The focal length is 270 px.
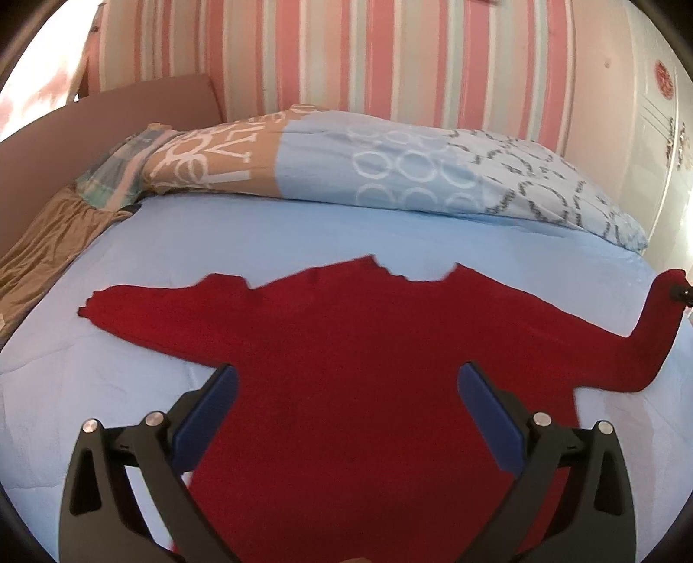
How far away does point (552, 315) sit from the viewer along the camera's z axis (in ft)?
1.071

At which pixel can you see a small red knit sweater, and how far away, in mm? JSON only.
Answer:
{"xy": [346, 346], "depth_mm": 294}

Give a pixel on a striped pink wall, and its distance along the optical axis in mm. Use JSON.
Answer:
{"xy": [346, 55], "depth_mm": 1054}

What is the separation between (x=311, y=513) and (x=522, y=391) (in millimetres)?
245

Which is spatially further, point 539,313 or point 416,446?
point 539,313

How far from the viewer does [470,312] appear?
33.1 centimetres

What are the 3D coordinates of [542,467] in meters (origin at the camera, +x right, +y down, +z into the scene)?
(0.051, 0.048, 0.043)

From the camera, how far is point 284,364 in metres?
0.274

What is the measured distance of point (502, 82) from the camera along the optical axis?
0.958 metres

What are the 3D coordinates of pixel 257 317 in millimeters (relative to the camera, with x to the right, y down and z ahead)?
(-113, 41, 322)

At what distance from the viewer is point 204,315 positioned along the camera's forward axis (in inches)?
12.66

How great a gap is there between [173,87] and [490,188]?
1.622 metres

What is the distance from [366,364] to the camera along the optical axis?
27.6 centimetres

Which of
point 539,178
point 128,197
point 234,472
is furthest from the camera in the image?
point 128,197

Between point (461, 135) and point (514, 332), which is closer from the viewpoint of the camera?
point (514, 332)

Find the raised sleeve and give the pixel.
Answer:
(658,319)

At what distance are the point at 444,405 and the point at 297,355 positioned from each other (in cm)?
16.5

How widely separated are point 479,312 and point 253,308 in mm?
300

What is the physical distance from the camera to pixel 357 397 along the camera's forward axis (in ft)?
0.808

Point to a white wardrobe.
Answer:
(640, 109)

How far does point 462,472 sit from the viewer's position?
17.5 cm

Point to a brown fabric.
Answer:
[48,243]

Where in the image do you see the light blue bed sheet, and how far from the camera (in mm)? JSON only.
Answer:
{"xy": [303, 234], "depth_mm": 504}
